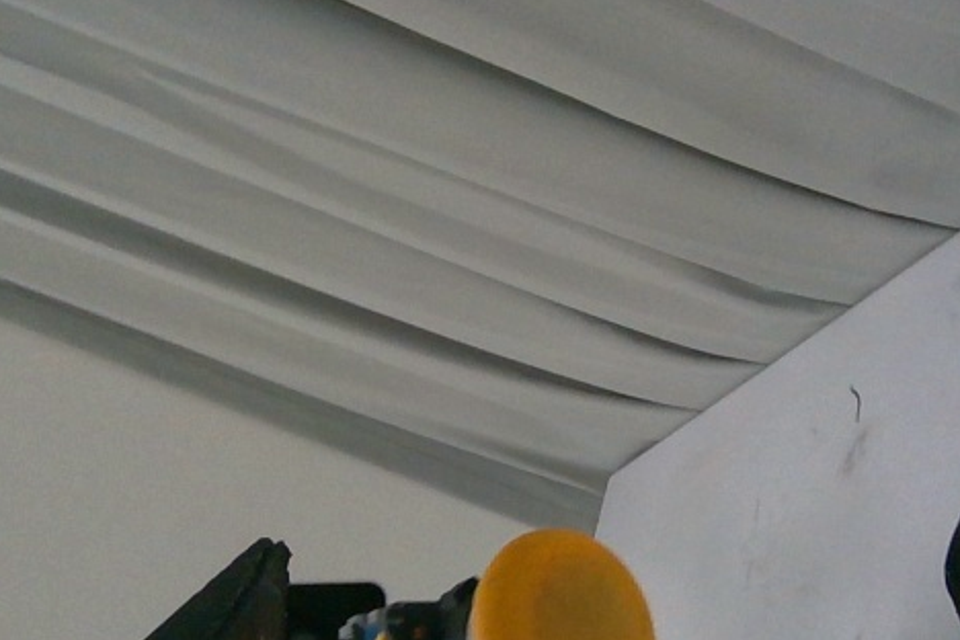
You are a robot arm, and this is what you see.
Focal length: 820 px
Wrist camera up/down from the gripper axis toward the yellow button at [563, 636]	down
